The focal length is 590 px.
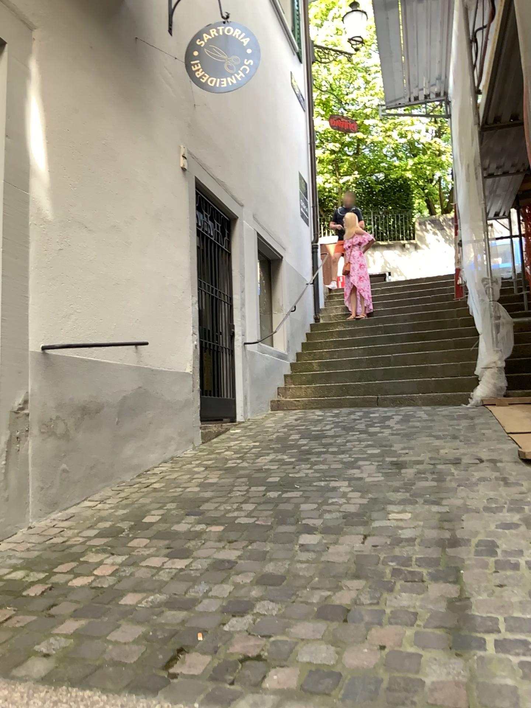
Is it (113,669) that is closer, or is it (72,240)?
(113,669)

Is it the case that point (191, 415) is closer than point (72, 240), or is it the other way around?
point (72, 240)

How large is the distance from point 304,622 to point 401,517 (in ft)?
3.17

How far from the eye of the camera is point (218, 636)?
63.8 inches

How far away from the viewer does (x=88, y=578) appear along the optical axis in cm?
212

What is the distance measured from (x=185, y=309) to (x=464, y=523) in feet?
9.55

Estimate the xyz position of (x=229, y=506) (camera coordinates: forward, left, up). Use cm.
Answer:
(291, 18, -76)

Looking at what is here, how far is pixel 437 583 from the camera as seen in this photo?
71.9 inches

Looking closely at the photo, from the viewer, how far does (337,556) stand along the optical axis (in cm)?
214

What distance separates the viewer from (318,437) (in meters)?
4.64

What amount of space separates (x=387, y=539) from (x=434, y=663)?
863 mm

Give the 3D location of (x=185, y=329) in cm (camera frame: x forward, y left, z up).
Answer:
(467, 64, 18)

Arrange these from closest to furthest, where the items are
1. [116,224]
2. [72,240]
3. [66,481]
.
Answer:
[66,481] → [72,240] → [116,224]

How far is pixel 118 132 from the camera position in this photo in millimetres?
3932

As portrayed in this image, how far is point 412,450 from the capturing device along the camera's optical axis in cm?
379

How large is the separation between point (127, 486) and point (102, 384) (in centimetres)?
63

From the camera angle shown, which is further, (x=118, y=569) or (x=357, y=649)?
(x=118, y=569)

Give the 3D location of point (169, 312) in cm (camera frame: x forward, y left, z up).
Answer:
(440, 73, 29)

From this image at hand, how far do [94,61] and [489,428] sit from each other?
3681mm

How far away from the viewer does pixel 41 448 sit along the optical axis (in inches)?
117

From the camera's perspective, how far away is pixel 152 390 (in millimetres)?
4109

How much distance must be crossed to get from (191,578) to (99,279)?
6.95ft

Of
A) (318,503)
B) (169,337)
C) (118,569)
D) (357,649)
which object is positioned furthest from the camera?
(169,337)
